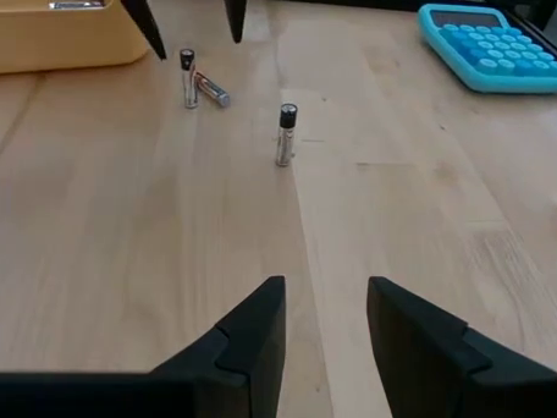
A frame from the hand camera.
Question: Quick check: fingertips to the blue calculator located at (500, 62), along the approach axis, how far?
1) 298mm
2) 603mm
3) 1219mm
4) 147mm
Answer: 1

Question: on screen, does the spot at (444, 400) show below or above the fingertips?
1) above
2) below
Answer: 2

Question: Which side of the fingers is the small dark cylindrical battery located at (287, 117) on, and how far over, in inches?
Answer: left by 0.5in

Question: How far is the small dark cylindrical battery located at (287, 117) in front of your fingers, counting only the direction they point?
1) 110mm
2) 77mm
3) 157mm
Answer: 3

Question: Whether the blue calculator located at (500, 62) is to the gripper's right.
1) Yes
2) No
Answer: 1

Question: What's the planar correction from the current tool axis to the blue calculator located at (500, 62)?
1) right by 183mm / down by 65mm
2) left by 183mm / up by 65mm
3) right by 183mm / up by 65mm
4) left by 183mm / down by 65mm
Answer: 3

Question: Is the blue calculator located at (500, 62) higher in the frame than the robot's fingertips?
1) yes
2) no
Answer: 1

